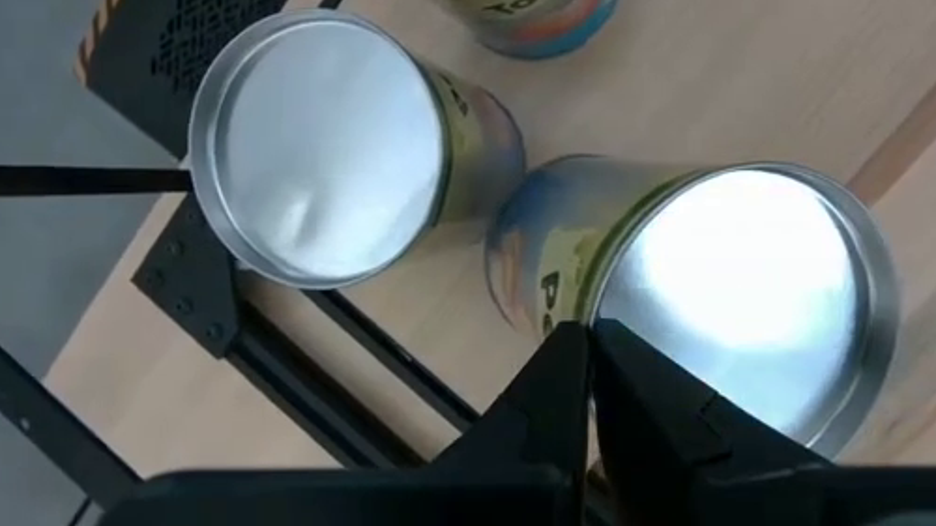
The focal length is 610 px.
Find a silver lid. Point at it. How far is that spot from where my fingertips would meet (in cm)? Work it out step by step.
Where the fingertips would meet: at (588, 348), depth ≈ 11.0 cm
Silver lid: at (315, 131), depth ≈ 15.4 cm
Ahead = object depth − fingertip depth = 15.4 − 11.0 = 4.4 cm
Right of the fingertips ≈ -6.5 cm
Down from the fingertips ≈ -4.7 cm
Distance = √(ahead² + right² + down²) = √(4.4² + (-6.5)² + (-4.7)²) = 9.1 cm
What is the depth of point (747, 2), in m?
0.223
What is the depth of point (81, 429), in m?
0.350
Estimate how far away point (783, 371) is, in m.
0.132
